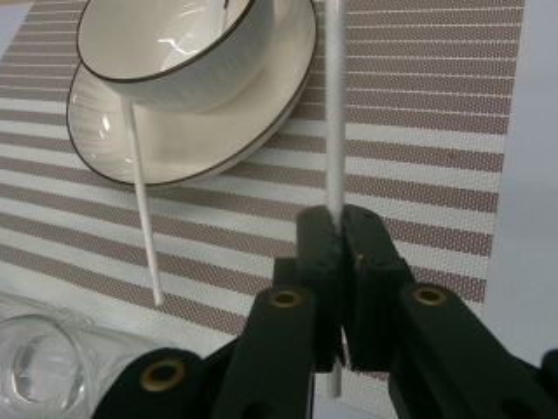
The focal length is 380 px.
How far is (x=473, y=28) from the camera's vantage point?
0.734 feet

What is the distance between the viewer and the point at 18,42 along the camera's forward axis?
38.9 centimetres

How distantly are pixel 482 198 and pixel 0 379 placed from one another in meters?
0.291

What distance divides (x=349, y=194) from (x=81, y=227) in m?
0.188

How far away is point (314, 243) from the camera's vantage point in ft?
0.290

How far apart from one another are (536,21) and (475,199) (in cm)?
11.8

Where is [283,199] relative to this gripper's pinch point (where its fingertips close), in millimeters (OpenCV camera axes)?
(-12, -13, 113)

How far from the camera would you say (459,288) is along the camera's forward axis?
6.92 inches

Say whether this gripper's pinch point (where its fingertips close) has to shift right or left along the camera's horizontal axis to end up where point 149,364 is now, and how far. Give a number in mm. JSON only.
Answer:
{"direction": "left", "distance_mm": 35}

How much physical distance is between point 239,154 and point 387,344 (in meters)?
0.149

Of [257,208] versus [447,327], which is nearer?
[447,327]

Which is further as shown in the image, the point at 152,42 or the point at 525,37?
the point at 152,42

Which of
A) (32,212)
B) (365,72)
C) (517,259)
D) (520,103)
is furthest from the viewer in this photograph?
(32,212)

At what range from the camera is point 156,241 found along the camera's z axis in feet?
0.803

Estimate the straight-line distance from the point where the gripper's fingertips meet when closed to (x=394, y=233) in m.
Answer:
0.096

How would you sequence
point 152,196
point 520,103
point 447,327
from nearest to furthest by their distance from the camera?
point 447,327 → point 520,103 → point 152,196

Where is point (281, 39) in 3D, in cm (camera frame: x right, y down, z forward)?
(0.2, -11.3, 25.2)

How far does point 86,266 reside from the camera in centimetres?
25.6

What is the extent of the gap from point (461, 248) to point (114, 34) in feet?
0.781

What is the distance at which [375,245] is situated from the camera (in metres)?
0.083

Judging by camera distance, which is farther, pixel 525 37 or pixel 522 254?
pixel 525 37

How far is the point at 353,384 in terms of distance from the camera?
17.7 cm

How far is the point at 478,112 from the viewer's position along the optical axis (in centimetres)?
20.4

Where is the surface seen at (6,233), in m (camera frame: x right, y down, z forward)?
(-0.204, 0.018, 0.294)

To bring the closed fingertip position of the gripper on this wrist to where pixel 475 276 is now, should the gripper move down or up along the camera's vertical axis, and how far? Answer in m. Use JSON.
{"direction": "down", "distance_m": 0.025}

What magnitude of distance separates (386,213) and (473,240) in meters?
0.045

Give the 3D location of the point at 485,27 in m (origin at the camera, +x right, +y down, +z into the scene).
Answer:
(0.125, -0.110, 0.222)
